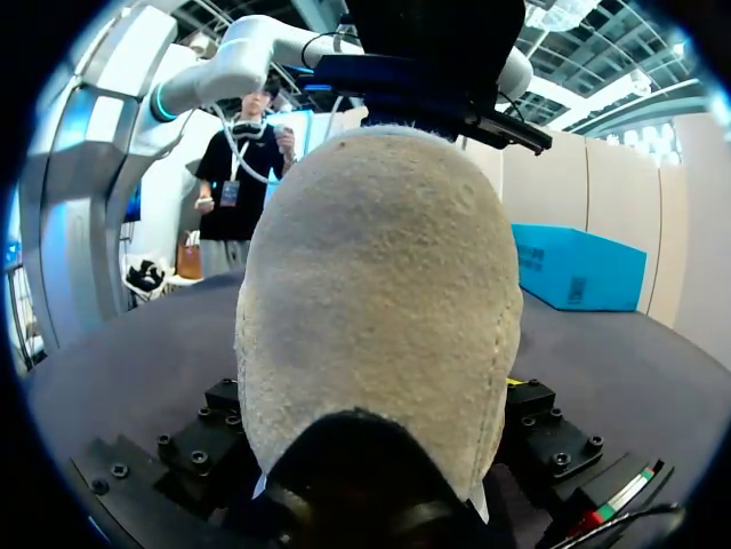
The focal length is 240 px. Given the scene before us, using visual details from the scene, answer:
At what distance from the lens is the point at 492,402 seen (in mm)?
50

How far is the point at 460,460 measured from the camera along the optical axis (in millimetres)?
44

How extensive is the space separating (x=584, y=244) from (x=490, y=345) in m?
0.411

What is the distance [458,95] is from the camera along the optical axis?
0.078m

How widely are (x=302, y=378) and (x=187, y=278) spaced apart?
213.3 cm

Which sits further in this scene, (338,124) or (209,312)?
(338,124)

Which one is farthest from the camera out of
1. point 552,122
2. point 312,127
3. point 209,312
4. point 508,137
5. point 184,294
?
point 552,122

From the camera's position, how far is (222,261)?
989 mm

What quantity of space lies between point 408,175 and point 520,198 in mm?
2045

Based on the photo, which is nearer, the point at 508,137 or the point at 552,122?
the point at 508,137

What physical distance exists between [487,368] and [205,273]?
4.283 ft

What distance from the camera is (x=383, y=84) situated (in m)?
0.083

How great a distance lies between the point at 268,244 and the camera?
56 mm

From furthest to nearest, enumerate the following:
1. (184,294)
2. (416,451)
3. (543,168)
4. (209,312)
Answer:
(543,168), (184,294), (209,312), (416,451)

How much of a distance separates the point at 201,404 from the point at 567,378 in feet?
0.929

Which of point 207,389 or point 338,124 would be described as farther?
point 338,124

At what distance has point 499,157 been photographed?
163.6 cm

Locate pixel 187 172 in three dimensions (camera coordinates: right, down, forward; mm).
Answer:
(-2373, -1343, 2004)

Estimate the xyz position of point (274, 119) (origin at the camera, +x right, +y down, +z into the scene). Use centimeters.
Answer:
(-93.1, -141.7, 160.1)

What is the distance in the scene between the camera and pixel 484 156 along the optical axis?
62.21 inches

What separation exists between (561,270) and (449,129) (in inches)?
14.43

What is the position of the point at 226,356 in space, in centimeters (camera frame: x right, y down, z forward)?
(-12.9, 6.2, 16.4)

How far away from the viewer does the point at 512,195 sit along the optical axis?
1.664m
